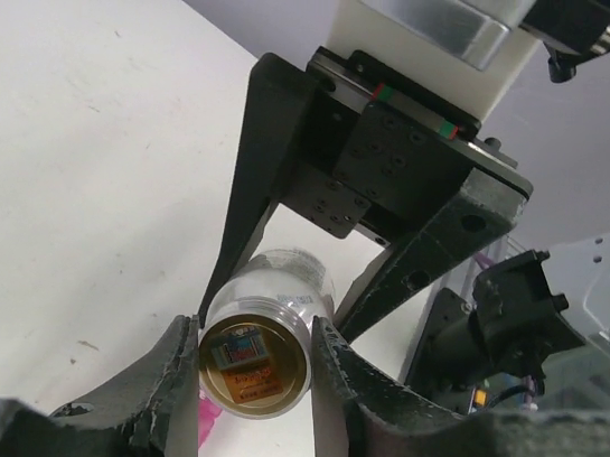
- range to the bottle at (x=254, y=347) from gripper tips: 1.0 centimeters
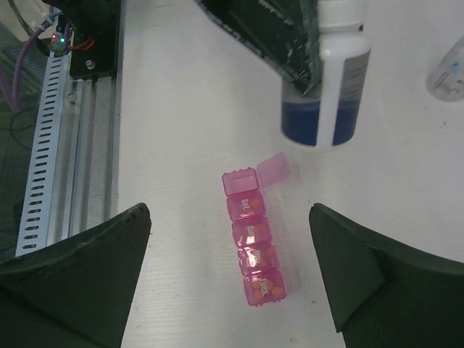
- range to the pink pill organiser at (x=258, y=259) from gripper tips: 15.3 centimeters
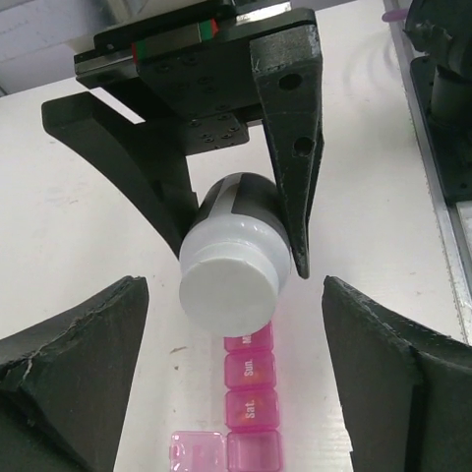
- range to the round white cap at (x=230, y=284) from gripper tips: 0.1 centimeters
